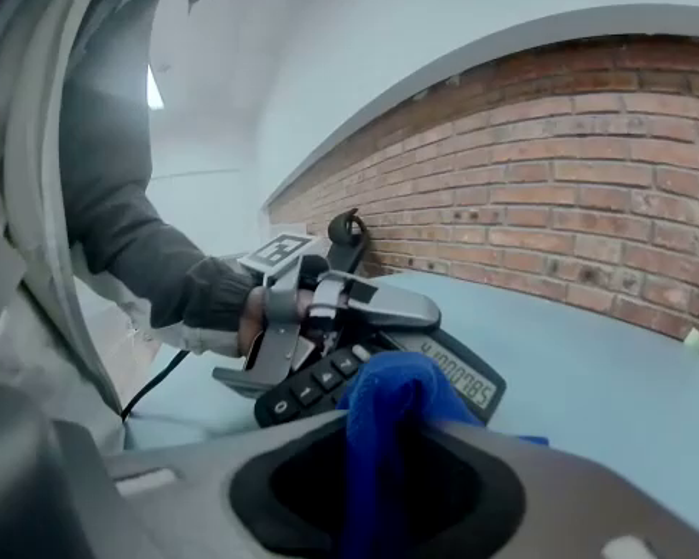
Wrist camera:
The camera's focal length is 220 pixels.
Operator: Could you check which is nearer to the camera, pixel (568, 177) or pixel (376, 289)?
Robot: pixel (376, 289)
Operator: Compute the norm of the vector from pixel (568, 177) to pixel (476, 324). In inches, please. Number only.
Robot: 17.1
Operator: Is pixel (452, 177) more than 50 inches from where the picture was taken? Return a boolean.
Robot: False
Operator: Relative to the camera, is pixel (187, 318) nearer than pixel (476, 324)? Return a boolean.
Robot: True
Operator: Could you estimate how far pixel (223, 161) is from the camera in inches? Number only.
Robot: 122.4
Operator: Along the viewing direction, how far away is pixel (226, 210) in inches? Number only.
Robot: 129.2
